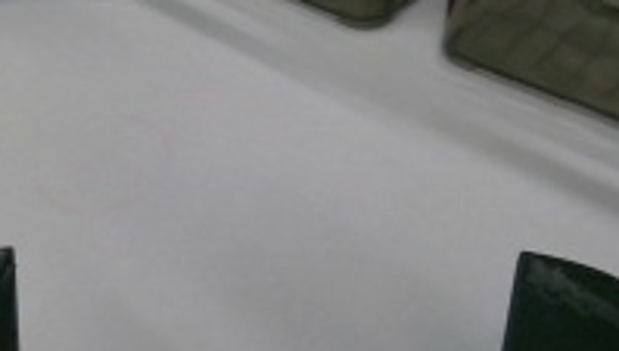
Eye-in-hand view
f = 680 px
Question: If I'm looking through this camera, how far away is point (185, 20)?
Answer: I'd estimate 23.3 centimeters.

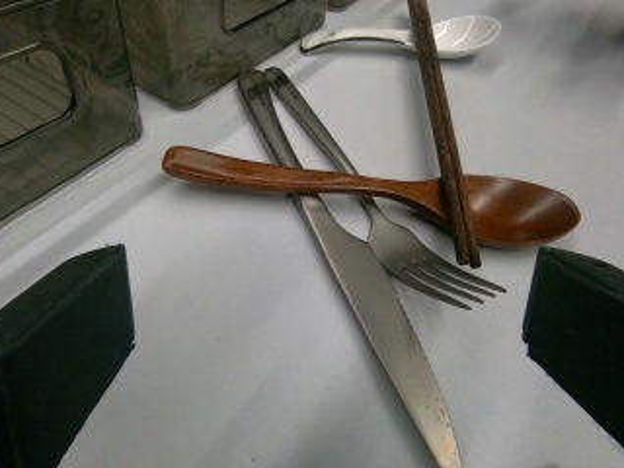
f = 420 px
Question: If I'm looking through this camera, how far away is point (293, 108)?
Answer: I'd estimate 23.9 centimeters.

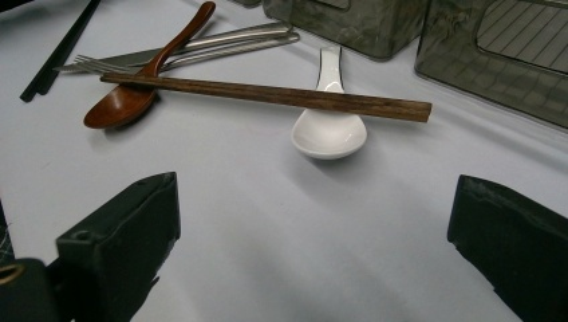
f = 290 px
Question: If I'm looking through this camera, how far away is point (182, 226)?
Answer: I'd estimate 15.7 centimeters.

